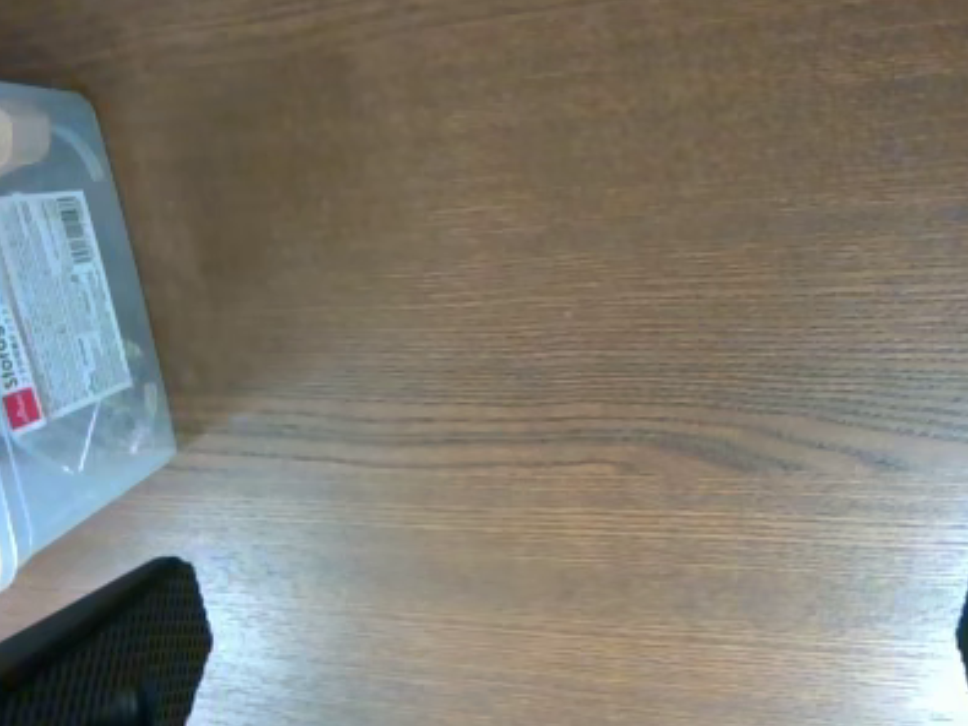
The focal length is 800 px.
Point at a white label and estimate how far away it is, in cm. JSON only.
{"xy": [28, 258], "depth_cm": 27.9}
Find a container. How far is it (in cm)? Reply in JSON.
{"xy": [18, 324], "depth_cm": 27.2}
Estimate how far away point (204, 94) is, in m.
0.317
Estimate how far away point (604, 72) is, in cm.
27.8
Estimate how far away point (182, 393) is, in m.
0.350
